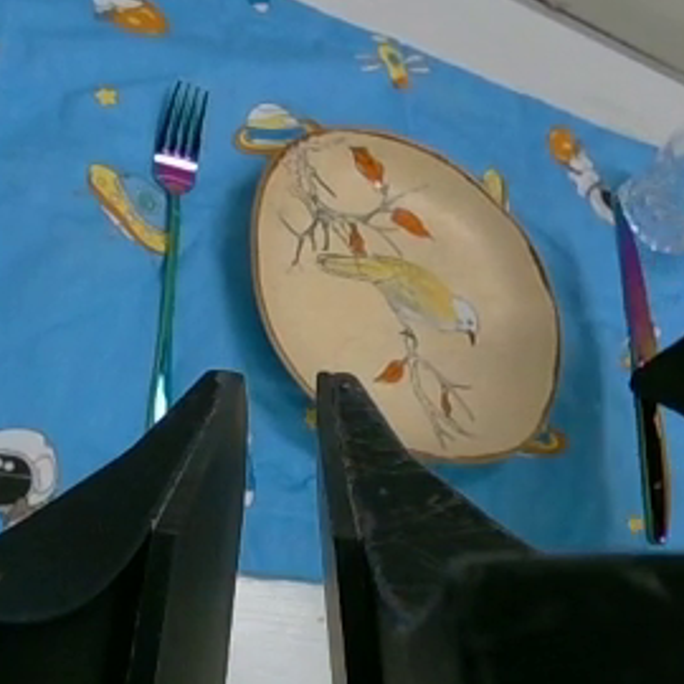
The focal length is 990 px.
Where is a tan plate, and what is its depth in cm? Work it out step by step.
Location: (399, 279)
Endpoints: (256, 205), (555, 377)
Apparent size = sqrt((555 - 256)**2 + (377 - 205)**2) = 345 px
Actual size ~ 19.2 cm
Depth = focal length * actual size / apparent size = 990 * 19.2 / 345 = 55.1 cm
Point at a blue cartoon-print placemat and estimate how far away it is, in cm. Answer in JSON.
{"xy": [6, 340], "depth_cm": 42.0}
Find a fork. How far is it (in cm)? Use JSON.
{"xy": [186, 107], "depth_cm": 52.6}
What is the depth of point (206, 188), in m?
0.511
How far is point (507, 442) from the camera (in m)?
0.514
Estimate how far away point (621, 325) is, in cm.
63.1
